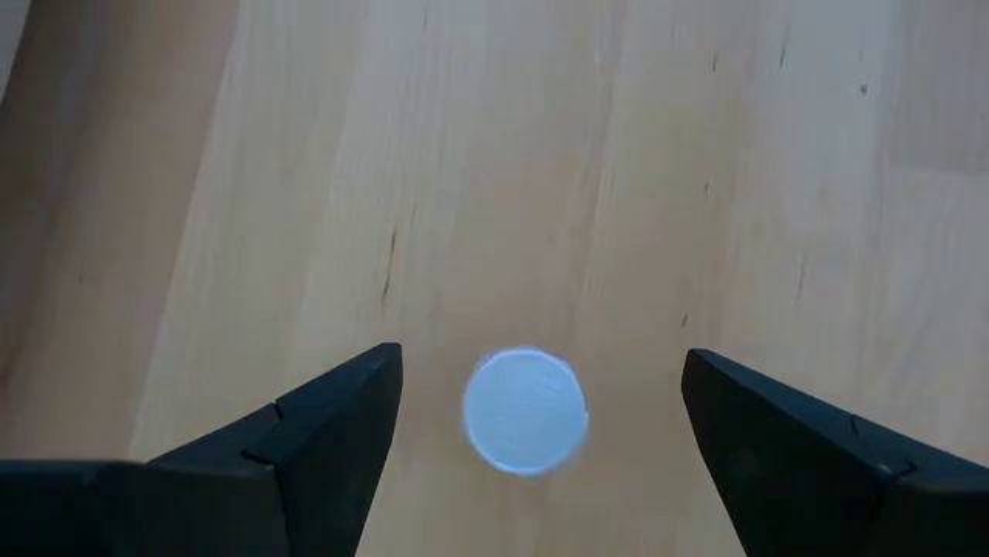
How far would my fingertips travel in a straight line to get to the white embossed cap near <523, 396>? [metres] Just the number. 0.008
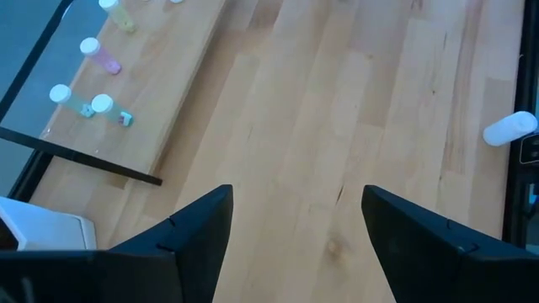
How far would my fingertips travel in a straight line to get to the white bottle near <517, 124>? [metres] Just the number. 0.419
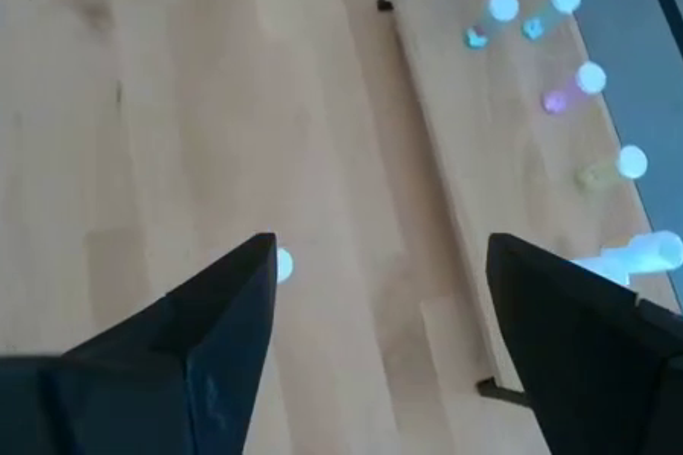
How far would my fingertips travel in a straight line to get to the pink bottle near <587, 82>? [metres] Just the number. 0.403
